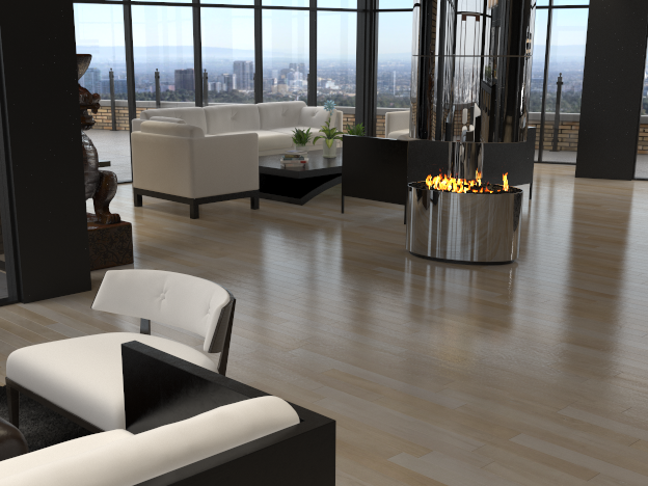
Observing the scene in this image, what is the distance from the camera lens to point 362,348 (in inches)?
192

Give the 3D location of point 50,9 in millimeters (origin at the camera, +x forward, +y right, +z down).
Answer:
(5554, -1643, -1394)

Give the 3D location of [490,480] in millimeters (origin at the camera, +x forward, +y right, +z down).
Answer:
(3389, 622, 885)

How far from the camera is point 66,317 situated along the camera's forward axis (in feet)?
17.8

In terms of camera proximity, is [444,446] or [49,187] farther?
[49,187]

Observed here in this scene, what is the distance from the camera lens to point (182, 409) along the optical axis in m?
2.40

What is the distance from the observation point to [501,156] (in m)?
9.22

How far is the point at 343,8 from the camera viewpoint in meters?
12.9

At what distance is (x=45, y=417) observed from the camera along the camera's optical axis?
3.88m

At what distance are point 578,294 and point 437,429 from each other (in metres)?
2.50

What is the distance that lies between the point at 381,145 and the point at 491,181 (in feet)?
5.89

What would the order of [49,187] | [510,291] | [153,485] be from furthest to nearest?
[510,291] > [49,187] > [153,485]

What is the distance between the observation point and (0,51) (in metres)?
5.39

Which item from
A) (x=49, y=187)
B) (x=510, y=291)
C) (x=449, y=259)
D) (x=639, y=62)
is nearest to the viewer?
(x=49, y=187)

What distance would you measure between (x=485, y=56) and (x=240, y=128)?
18.0 feet

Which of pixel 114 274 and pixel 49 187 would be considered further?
pixel 49 187

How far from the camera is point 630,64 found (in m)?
10.9

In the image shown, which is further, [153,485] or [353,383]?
[353,383]

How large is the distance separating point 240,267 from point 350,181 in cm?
235

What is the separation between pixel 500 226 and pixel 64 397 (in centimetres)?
420

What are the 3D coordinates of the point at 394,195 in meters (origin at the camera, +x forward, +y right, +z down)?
(8.38, 0.63, -0.42)

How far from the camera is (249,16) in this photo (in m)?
11.8

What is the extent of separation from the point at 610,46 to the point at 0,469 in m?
10.00
